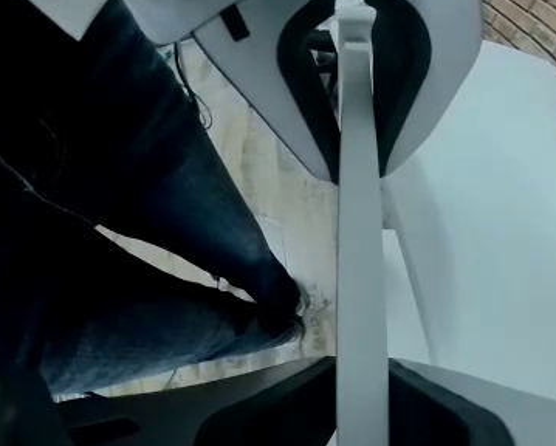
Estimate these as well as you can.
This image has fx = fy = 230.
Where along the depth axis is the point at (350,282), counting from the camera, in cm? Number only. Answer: 9.0
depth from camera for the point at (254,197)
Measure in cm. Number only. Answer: 114.7
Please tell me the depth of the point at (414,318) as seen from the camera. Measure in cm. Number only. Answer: 14.6
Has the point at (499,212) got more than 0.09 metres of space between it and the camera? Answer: yes
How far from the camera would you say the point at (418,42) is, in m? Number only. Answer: 0.063
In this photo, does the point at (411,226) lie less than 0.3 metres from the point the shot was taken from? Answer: yes
